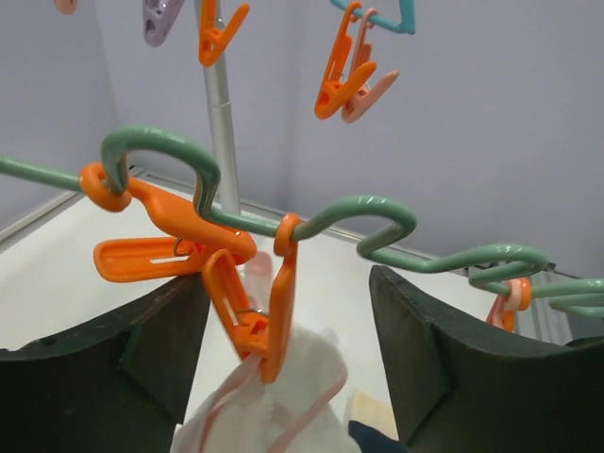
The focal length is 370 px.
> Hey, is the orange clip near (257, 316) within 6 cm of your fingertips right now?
yep
